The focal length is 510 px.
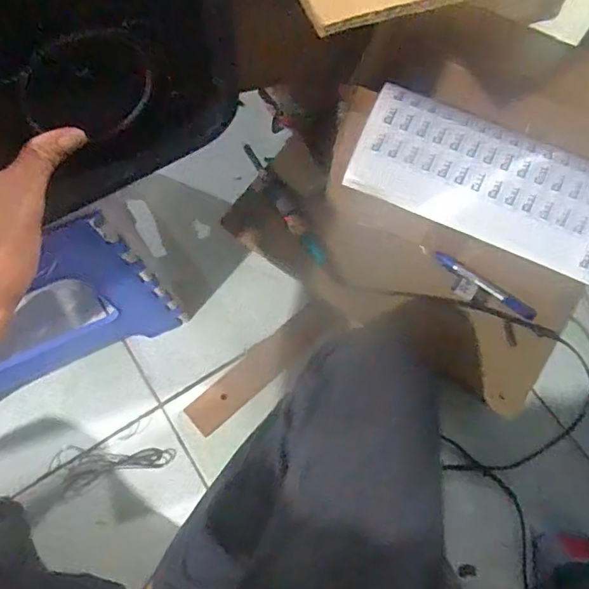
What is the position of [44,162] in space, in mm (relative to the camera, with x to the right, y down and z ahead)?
(-145, -76, 294)

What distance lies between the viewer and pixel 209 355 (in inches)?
25.05

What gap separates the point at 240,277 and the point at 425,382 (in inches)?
12.26

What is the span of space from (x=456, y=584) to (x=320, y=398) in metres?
0.309

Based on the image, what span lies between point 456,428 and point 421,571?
0.878ft

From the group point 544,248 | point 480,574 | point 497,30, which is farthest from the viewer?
point 480,574

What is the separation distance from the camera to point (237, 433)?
590 millimetres

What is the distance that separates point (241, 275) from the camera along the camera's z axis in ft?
2.205

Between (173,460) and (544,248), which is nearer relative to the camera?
(544,248)

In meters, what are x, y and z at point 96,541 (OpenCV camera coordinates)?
(-0.215, 0.268, 0.551)

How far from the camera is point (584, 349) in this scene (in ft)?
2.201

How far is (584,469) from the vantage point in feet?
1.957

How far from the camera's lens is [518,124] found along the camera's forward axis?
557 mm

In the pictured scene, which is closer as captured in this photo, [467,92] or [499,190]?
[499,190]

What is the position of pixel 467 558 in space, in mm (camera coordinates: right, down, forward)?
(194, 297, 570)

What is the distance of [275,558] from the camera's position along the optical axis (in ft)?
1.283

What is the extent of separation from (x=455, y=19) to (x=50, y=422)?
625 millimetres

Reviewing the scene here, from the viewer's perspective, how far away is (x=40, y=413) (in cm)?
60.4

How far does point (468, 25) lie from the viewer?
1.679 ft

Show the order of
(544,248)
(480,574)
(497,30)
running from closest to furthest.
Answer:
(544,248) < (497,30) < (480,574)

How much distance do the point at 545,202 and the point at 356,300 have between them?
0.783 feet

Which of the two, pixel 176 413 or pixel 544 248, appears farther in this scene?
pixel 176 413

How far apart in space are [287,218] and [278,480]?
29.5 cm
